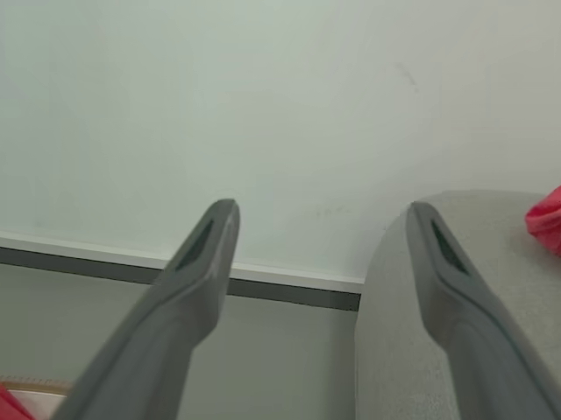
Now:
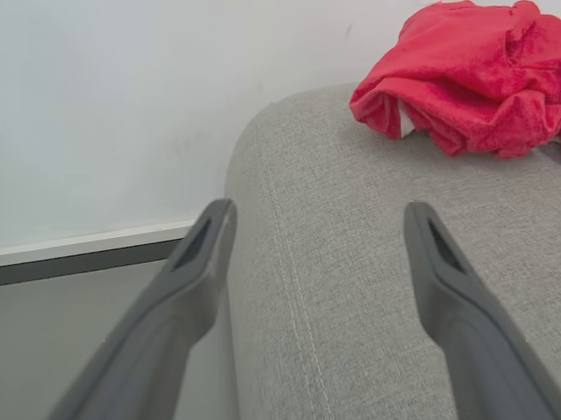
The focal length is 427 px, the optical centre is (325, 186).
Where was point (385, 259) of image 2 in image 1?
[550, 363]
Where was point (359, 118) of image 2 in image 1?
[532, 231]
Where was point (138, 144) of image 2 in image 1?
[302, 200]
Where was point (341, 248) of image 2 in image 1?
hidden
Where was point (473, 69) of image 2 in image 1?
out of view
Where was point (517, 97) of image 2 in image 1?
out of view
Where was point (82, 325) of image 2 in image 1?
[210, 342]
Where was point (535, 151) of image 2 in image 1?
out of view
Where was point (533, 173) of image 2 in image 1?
out of view
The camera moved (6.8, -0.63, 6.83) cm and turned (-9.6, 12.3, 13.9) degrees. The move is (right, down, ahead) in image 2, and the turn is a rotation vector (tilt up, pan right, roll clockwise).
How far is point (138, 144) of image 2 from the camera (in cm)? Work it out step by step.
In image 1: (302, 200)
Lens distortion: small
Corrected for the turn = (302, 200) rotated by (9.6, -12.3, -13.9) degrees = (203, 145)
Parallax in x = 203 − 138 = 65 px
Pixels from centre = 203 − 325 = -122 px
Depth = (focal length × move right − pixels from centre × move ahead) ÷ parallax = (427 × 6.8 − (-122) × 6.83) ÷ 65 = (2903.6 − (-833.26)) ÷ 65 = 3736.86 ÷ 65 = 57.5 cm
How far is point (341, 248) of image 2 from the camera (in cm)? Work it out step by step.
In image 1: hidden, so can't triangulate
Depth ≈ 26.1 cm
